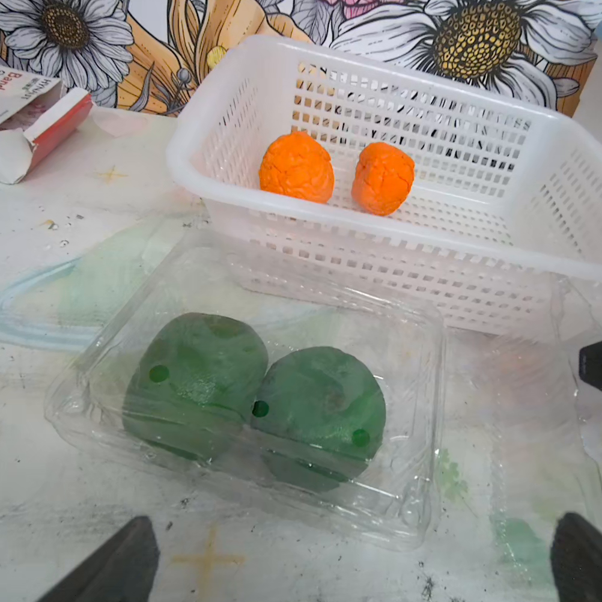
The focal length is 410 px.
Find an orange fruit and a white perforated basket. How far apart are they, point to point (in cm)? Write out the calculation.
Orange fruit: at (298, 164), depth ≈ 34.2 cm
White perforated basket: at (526, 209), depth ≈ 44.6 cm
Difference across the image ≈ 23.6 cm
Depth difference = 44.6 − 34.2 = 10.4 cm
Total distance = √(difference across the image² + depth difference²) = √(23.6² + 10.4²) = 25.8 cm
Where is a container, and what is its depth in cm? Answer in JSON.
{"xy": [218, 276], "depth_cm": 31.2}
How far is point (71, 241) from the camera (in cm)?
30.5
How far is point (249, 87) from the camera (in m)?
0.351
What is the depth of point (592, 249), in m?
0.345
